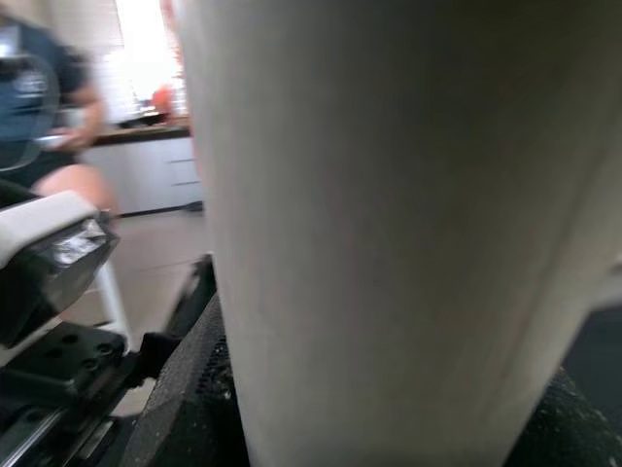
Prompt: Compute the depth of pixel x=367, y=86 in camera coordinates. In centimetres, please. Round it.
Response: 4 centimetres

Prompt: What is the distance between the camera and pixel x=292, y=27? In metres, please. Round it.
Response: 0.04 metres

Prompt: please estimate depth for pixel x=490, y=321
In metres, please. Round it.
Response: 0.05 metres

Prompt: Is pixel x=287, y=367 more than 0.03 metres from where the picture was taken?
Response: yes

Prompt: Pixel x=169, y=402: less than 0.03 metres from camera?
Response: no

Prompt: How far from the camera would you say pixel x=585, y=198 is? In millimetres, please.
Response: 45 millimetres

